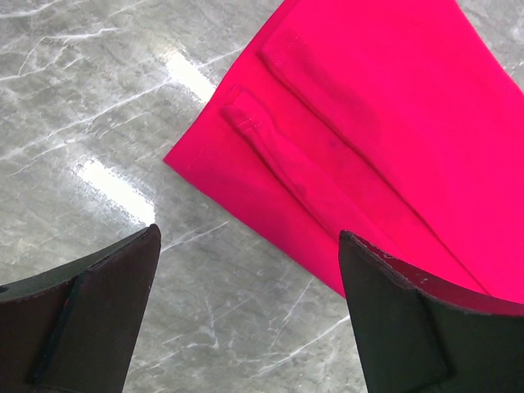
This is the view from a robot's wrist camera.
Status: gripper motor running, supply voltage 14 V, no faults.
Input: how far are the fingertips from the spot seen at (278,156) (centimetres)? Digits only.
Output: 10.2
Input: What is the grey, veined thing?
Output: A marble-look surface
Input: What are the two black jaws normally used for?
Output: They are used for gripping and picking up objects.
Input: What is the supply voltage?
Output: 14 V
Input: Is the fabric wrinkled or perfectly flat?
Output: Wrinkled, with raised folds
